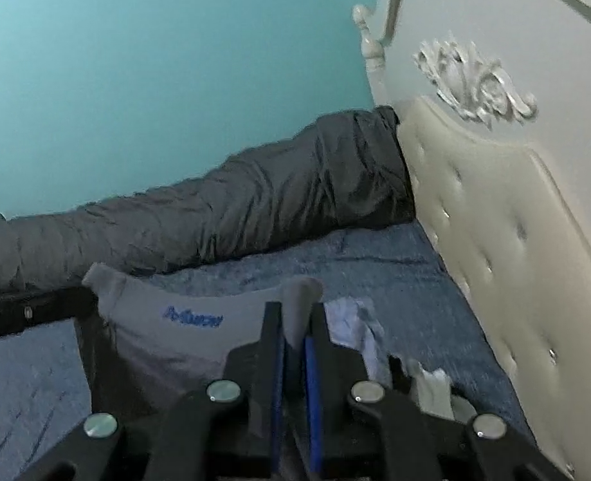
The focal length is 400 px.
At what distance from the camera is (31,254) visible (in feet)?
3.660

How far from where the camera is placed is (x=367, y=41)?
1.004 metres

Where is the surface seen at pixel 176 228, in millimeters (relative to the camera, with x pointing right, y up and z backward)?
(-322, 29, -1047)

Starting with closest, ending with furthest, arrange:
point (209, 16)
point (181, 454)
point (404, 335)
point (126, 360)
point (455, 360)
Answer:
point (181, 454) < point (126, 360) < point (455, 360) < point (404, 335) < point (209, 16)

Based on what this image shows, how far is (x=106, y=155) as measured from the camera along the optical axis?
1220 millimetres

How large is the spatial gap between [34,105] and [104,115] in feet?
1.017

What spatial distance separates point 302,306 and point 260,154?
40.41 inches

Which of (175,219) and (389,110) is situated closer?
(389,110)

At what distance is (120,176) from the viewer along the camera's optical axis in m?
1.252

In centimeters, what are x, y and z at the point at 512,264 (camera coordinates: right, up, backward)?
(24.3, -3.0, -39.9)

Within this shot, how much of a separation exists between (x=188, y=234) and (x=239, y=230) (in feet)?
0.478

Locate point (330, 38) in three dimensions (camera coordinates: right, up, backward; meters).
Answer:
(0.103, 0.579, -1.041)

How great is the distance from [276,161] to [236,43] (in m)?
0.392

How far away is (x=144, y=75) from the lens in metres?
1.104

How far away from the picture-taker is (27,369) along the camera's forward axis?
2.603ft

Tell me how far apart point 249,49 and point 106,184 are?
669mm

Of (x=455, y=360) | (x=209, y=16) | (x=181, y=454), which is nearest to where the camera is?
(x=181, y=454)

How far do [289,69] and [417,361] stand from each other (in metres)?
0.889

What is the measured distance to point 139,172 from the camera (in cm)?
124.6

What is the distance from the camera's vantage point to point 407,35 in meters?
0.616

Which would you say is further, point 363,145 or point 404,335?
point 363,145

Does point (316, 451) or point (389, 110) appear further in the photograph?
point (389, 110)

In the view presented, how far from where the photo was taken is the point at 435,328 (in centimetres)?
59.7
